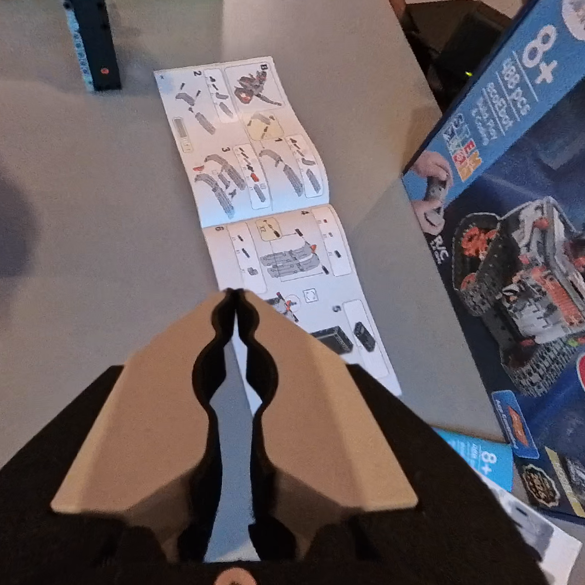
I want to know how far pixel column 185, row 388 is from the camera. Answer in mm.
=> approx. 84 millimetres
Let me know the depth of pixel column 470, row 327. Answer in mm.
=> approx. 354 millimetres
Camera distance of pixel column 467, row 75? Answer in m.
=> approx. 0.477 metres
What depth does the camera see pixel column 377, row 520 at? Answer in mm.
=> approx. 62 millimetres
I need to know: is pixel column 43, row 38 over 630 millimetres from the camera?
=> no
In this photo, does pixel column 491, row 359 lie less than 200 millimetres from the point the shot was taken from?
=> no
